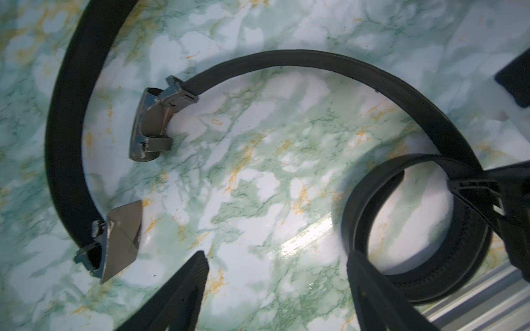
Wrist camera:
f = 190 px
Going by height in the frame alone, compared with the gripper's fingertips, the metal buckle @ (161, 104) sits higher.
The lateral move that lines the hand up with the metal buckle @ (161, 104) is 0.11 m to the left.
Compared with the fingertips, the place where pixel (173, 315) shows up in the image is lower.
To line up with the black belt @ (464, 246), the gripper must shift right.
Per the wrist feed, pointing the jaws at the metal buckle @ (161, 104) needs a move up.
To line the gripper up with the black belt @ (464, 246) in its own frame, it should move 0.21 m to the right and 0.09 m down.
